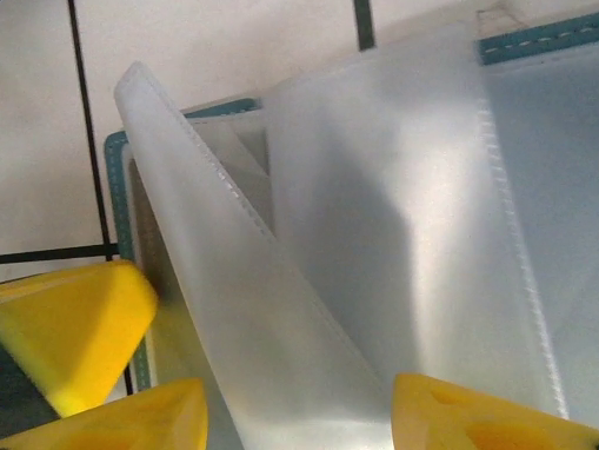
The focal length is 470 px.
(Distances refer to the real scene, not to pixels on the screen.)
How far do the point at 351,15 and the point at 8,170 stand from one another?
151 mm

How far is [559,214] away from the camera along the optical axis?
0.081m

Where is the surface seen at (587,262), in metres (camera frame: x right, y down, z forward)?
(0.049, 0.006, 0.079)

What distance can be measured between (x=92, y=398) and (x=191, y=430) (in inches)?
1.30

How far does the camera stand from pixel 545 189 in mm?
81

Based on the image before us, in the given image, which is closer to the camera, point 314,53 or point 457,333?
point 457,333

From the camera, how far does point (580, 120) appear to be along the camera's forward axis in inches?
3.08

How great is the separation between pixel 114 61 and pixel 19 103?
56mm

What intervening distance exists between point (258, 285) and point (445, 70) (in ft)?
0.177

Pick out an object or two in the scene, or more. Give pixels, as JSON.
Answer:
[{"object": "lifted clear sleeve", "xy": [264, 297]}]

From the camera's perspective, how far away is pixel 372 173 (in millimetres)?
90

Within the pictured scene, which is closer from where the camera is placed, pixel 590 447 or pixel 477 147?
pixel 590 447

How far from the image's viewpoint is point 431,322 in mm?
89

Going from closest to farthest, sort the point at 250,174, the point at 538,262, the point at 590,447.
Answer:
the point at 590,447, the point at 538,262, the point at 250,174

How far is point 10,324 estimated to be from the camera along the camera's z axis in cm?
9.4

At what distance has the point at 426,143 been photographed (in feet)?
0.283

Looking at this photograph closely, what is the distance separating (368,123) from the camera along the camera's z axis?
91 millimetres

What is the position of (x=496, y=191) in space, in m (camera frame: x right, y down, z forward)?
(0.035, -0.006, 0.084)
